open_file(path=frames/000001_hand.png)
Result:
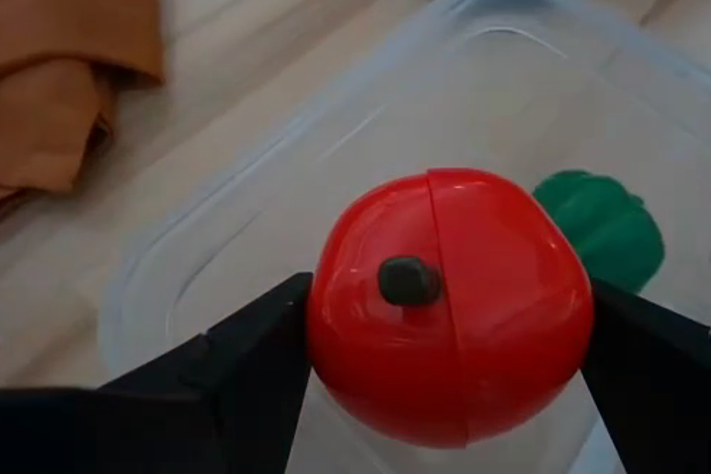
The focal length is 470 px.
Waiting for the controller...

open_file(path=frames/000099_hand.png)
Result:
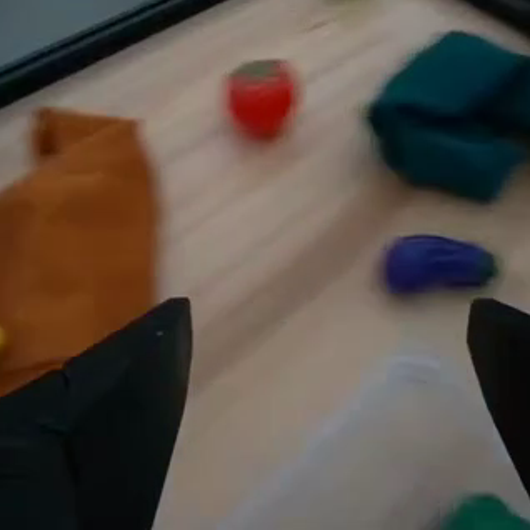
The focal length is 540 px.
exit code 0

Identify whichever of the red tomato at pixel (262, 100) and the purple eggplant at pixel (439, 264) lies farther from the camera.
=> red tomato
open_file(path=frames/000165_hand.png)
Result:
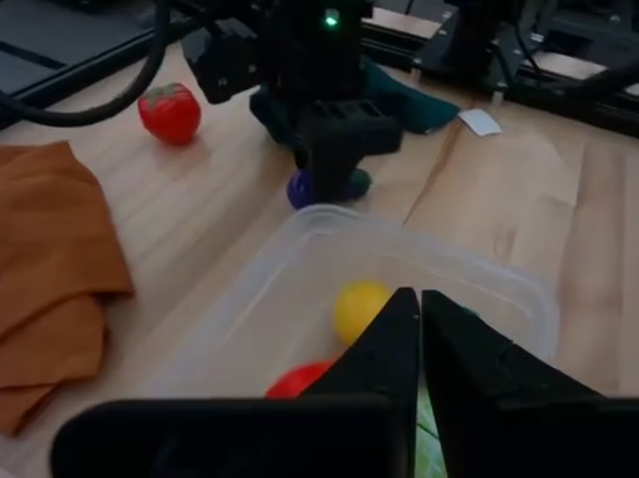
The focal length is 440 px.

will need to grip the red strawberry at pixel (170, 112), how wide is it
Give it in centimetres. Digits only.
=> 5.3
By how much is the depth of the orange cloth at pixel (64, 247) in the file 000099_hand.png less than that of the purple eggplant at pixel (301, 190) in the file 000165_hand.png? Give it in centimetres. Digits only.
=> 6.5
